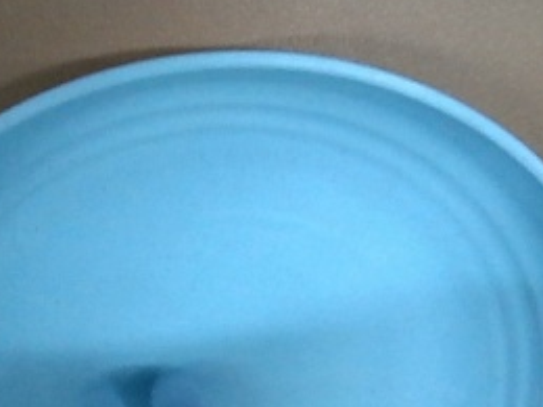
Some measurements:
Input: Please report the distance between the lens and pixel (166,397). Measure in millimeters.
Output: 196mm or so.
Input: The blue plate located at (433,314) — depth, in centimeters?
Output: The camera is 20.3cm from the blue plate located at (433,314).
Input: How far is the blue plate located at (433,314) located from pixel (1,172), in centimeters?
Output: That's roughly 10.9cm.
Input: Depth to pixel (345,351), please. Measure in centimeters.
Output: Roughly 20.3cm.
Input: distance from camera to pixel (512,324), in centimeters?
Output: I'd estimate 20.3cm.
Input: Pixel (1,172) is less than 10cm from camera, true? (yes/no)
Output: No.
